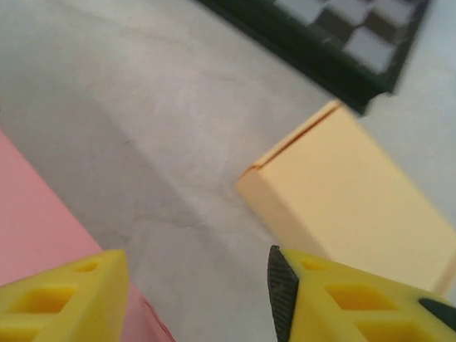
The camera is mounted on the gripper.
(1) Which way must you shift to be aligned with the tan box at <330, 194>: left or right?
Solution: Right, no doubt.
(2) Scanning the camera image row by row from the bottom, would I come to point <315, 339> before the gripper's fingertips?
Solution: Yes.
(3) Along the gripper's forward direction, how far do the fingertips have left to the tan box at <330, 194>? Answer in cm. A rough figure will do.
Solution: 13 centimetres from the fingertips.
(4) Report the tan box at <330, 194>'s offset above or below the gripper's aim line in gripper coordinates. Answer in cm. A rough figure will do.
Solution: Move 6 centimetres down.
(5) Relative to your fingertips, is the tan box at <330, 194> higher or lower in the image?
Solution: In the image, the tan box at <330, 194> appears higher than the fingertips.
